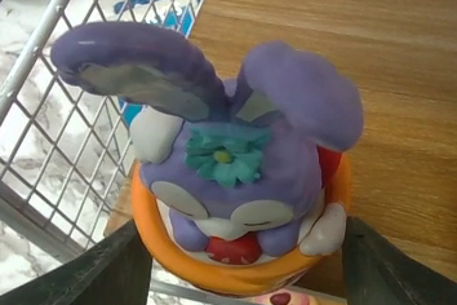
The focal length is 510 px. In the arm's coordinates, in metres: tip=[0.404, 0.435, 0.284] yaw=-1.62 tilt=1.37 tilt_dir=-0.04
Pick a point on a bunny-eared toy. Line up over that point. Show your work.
Bunny-eared toy: at (231, 171)
Spot straight below the gripper: (246, 228)
Gap right in the image: about 0.003 m
Gap up in the image: about -0.004 m
Image right, in the arm's axes = (cos(yaw), sin(yaw)) = (cos(-1.62), sin(-1.62)) = (-0.049, -0.999)
Image up, in the arm's axes = (-sin(yaw), cos(yaw)) = (0.999, -0.049)
Move = gap right * image right + gap up * image up = 0.003 * (-0.049, -0.999) + (-0.004) * (0.999, -0.049) = (-0.004, -0.003) m
Goal = tip + move = (0.404, 0.435) + (-0.004, -0.003) = (0.400, 0.432) m
Distance to move = sqrt((-0.004)^2 + (-0.003)^2) = 0.005 m
Lined up before moving (within 0.02 m)? 0.005 < 0.02, so yes
